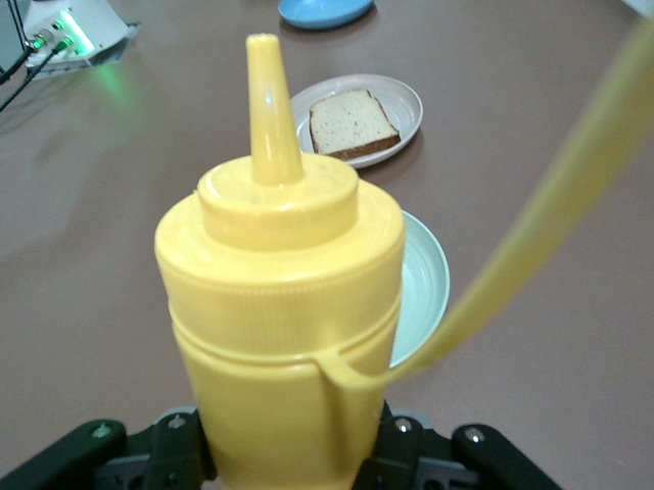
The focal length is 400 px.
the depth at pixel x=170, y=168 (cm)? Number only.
56.2

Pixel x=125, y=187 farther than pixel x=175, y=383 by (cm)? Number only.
19.6

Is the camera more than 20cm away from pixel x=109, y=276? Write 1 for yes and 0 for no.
1

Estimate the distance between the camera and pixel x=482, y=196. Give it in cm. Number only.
43.3

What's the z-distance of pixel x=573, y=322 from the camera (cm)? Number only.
33.1

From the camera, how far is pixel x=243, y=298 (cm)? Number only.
7.2

